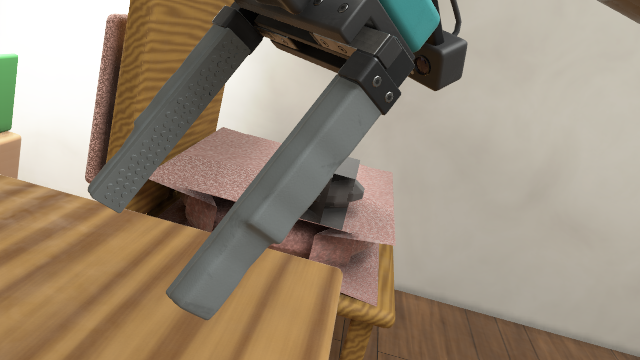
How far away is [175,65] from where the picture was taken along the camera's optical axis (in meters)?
1.621

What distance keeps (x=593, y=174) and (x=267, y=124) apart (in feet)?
4.400

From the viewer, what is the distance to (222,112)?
95.66 inches

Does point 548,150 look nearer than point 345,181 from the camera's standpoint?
No

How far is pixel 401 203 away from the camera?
2446mm

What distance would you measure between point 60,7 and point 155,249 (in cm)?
211.4

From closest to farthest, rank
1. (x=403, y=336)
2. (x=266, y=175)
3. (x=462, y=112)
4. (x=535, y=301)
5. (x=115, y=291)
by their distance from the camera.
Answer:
(x=266, y=175) → (x=115, y=291) → (x=403, y=336) → (x=462, y=112) → (x=535, y=301)

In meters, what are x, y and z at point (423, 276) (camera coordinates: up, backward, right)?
(-0.421, -2.520, 0.451)

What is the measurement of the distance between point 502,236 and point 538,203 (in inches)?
7.88

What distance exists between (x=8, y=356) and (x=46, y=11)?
2.327m

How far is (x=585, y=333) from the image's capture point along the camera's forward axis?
8.219ft

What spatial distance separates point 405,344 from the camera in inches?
83.64

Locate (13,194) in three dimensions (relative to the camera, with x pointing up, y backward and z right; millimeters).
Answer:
(-17, -689, -365)

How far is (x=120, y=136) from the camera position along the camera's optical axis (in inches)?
57.73

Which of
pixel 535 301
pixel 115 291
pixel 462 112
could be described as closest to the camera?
pixel 115 291

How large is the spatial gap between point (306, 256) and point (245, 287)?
981mm

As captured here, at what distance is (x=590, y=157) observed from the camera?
2.311 metres

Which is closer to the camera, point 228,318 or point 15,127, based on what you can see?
point 228,318

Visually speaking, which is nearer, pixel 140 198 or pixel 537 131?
pixel 140 198

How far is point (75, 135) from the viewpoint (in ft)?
8.297

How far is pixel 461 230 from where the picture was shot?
2.448m

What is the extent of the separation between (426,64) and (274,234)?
0.147 metres

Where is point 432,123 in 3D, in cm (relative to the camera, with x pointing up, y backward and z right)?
(22.9, -234.5, 45.7)
